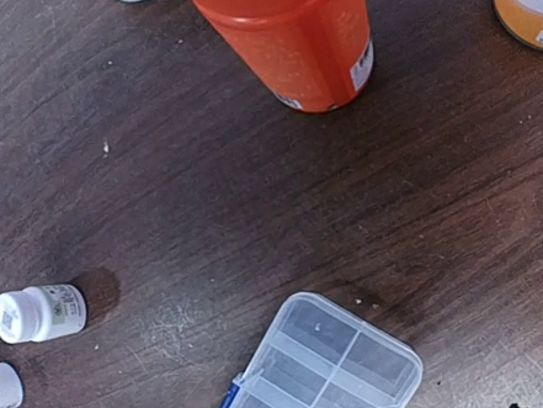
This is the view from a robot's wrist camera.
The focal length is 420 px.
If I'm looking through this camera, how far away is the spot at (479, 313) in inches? Looks like 6.3 inches.
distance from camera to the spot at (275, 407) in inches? About 6.6 inches from the camera.
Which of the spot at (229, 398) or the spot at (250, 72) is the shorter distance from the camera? Going with the spot at (229, 398).
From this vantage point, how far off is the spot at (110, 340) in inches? Maybe 8.5 inches.
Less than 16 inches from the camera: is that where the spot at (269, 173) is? yes
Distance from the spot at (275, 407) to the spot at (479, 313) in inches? It comes to 3.9 inches.
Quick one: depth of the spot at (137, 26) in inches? The depth is 9.1 inches.
